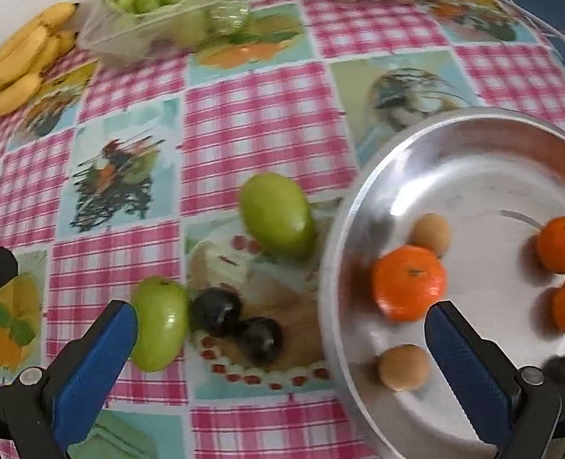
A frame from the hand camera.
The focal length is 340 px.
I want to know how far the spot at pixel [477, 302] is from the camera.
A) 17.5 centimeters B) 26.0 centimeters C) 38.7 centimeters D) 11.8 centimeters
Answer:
A
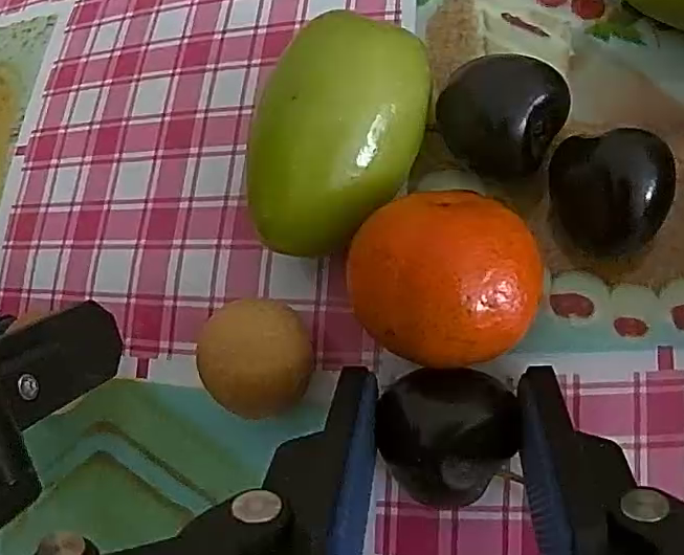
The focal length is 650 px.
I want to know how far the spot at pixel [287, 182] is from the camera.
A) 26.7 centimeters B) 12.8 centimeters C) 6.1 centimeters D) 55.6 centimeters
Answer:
B
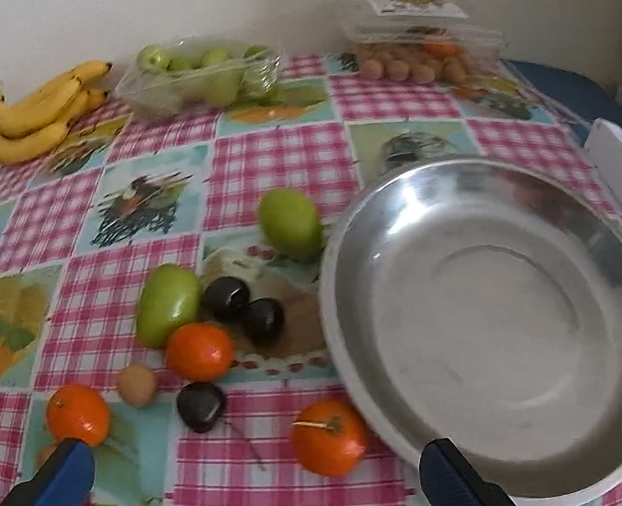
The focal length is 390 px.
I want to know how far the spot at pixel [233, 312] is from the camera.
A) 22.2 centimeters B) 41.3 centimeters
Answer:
A
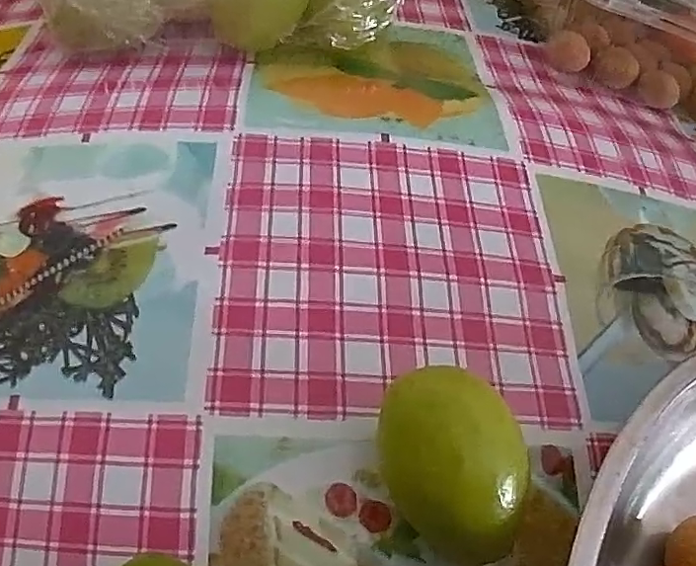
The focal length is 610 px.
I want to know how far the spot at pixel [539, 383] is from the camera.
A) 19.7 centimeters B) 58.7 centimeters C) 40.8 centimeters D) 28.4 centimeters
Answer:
A
